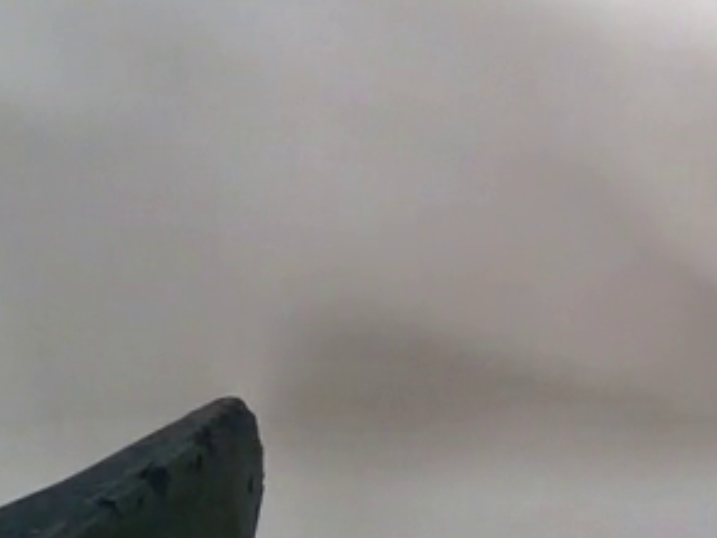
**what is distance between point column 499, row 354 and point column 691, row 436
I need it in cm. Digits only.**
3.3

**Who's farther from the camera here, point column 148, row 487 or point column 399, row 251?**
point column 399, row 251

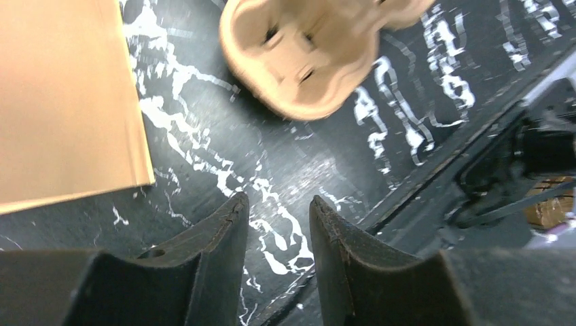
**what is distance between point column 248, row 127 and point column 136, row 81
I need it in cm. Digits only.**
9.3

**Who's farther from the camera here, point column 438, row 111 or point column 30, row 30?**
point column 438, row 111

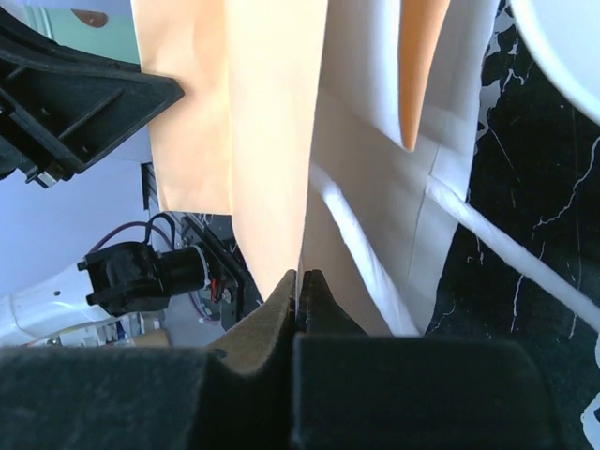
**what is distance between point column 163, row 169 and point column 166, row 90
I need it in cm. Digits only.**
5.8

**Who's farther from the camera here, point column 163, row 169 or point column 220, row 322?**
point column 220, row 322

